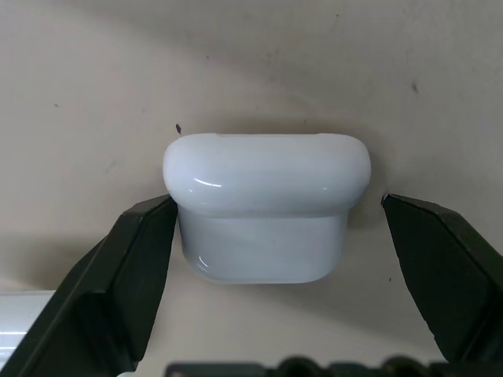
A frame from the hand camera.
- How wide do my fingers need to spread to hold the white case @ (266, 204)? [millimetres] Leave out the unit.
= 46
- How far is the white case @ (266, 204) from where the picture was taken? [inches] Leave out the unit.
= 3.0
